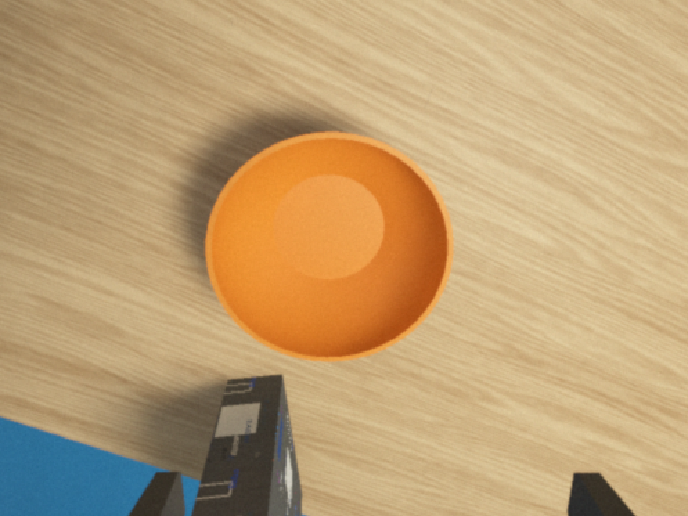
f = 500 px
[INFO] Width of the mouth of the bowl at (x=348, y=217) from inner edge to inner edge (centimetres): 13.2 cm
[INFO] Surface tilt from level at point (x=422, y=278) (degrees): 63°
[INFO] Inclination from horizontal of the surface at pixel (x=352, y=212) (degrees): 0°
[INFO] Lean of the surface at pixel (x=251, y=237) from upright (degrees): 43°
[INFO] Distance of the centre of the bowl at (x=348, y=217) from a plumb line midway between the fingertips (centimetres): 3.6 cm
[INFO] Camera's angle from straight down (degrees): 23°
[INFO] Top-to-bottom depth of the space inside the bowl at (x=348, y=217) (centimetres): 4.6 cm
